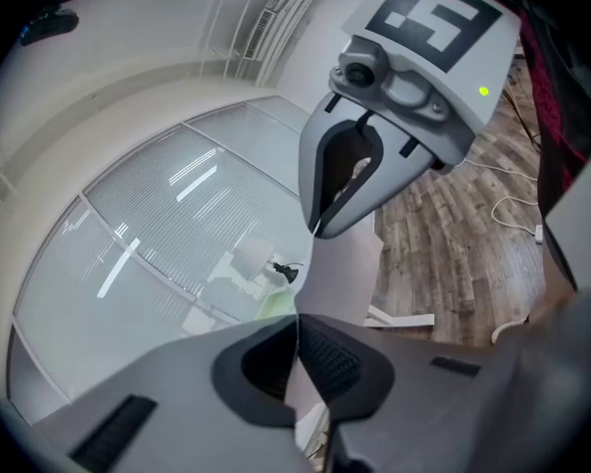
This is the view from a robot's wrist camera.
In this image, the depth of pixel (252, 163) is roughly 42 inches.
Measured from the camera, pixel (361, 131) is 3 inches away.
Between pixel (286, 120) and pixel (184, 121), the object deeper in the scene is pixel (286, 120).
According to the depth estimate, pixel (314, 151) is 4 inches from the camera.
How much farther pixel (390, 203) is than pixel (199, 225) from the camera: 26 inches.
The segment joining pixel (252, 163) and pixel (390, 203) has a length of 55 inches.
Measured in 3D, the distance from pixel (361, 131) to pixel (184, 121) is 63 inches.
